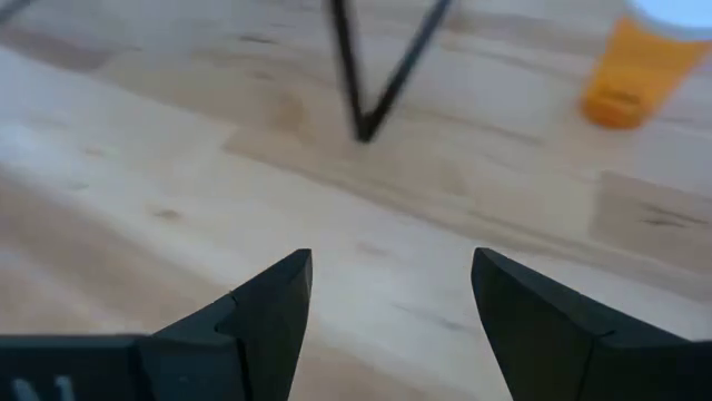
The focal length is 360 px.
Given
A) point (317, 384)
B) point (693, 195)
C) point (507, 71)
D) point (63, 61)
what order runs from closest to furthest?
point (317, 384)
point (693, 195)
point (507, 71)
point (63, 61)

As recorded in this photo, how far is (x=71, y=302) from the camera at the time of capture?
19.9cm

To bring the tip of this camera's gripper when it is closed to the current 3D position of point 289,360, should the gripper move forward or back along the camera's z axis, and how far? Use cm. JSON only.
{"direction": "back", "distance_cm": 2.7}

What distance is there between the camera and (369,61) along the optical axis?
272 mm

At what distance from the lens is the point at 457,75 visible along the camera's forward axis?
252 mm

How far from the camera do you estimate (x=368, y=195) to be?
0.211 metres

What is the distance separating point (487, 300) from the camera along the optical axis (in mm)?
95

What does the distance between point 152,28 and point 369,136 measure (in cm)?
25.6

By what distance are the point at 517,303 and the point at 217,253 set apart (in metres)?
0.170

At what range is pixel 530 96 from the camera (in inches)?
9.22

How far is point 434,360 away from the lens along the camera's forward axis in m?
0.162

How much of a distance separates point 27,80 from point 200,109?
0.611 feet

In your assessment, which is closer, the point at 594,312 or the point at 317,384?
the point at 594,312

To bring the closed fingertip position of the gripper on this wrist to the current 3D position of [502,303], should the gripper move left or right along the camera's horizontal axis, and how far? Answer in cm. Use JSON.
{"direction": "right", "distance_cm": 2.3}

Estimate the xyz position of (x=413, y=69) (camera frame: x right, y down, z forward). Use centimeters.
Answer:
(3.7, -9.6, 26.0)

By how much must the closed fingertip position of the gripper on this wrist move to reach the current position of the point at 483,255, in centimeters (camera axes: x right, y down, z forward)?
(2.3, -0.4, -1.0)

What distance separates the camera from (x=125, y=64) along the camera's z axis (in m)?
0.311

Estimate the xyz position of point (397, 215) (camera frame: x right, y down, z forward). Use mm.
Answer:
(20, 7, 202)

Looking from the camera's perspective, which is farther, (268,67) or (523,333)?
(268,67)

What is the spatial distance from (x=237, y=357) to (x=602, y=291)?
17.5cm

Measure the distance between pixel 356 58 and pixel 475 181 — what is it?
138 mm

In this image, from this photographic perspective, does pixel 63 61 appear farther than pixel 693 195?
Yes

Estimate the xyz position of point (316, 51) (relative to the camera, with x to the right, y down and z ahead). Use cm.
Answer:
(-3.6, -12.0, 28.5)

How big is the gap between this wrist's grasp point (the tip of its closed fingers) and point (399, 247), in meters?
0.083

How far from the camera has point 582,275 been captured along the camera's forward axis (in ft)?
0.566

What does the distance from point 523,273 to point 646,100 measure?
0.167 m

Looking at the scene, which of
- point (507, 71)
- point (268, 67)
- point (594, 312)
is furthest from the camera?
point (268, 67)
